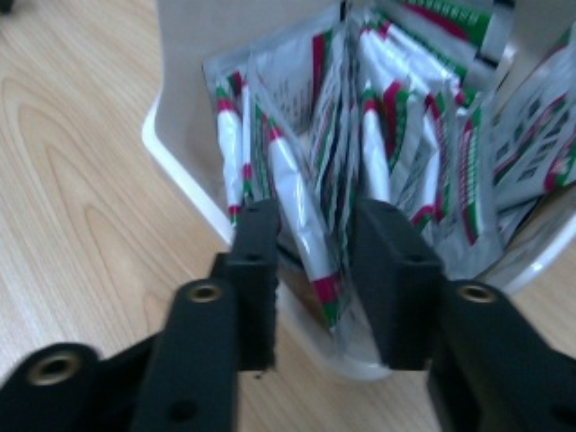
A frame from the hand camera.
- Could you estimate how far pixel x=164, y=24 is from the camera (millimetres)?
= 135
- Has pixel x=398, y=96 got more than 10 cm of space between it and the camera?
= Yes
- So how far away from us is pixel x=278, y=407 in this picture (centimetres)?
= 15.7
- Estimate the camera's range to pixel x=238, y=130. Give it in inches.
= 5.7
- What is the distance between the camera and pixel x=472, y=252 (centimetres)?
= 12.2
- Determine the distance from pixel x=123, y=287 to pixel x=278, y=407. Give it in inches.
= 3.4
